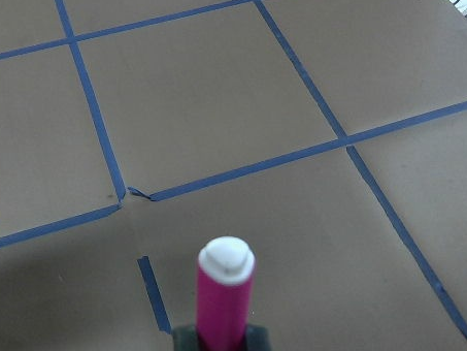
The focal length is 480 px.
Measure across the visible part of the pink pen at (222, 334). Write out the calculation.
Physical size ~ 1.4 cm
Opposite edges: (198, 334), (243, 335)
Size in pixels = sqrt((243 - 198)**2 + (335 - 334)**2) = 45 px
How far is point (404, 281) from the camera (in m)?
0.426
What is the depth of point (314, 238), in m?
0.446
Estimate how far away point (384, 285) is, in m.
0.423
